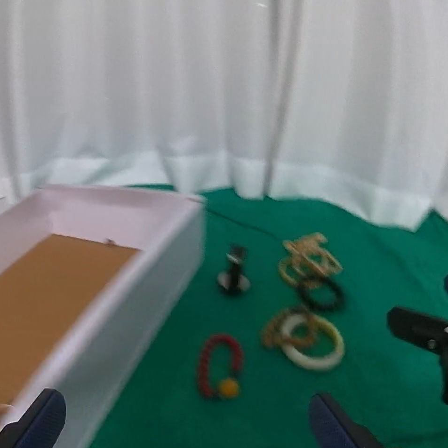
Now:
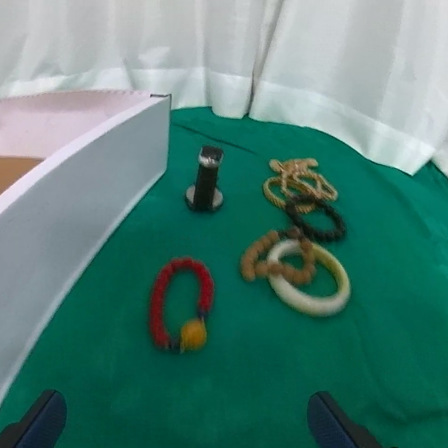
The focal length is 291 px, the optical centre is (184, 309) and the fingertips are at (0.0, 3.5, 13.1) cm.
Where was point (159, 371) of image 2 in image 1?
[206, 414]
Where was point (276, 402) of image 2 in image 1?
[288, 432]
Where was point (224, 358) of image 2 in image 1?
[252, 404]
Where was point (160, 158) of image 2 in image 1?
[198, 250]
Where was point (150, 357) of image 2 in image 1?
[200, 405]
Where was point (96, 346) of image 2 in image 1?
[162, 399]
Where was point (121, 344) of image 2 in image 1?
[179, 397]
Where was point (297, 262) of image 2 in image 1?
[303, 332]
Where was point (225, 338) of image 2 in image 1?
[252, 390]
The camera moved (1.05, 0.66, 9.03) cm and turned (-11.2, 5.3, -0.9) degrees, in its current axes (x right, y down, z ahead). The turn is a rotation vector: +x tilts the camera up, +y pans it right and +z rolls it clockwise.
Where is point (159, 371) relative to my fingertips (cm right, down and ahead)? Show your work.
Same point in image 1: (206, 414)
Lens distortion: too large to triangulate
Depth ≈ 17.8 cm
Right of the camera = (x − centre x) × depth ÷ focal length = (159 − 184) × 17.8 ÷ 291 = -1.5 cm
Down from the camera = (y − centre y) × depth ÷ focal length = (371 − 309) × 17.8 ÷ 291 = 3.8 cm
Offset = (right, down, depth) − fingertips = (-1.5, 3.8, 17.8) − (0.0, 3.5, 13.1) = (-1.5, 0.3, 4.7) cm
Would the fingertips close on that exact spot? no
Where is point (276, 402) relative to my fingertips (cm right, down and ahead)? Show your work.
Same point in image 1: (288, 432)
Lens distortion: too large to triangulate
Depth ≈ 16.9 cm
Right of the camera ≈ 5.8 cm
Down from the camera ≈ 5.8 cm
Offset = (right, down, depth) − fingertips = (5.8, 5.8, 16.9) − (0.0, 3.5, 13.1) = (5.8, 2.3, 3.8) cm
Would the fingertips close on that exact spot? no
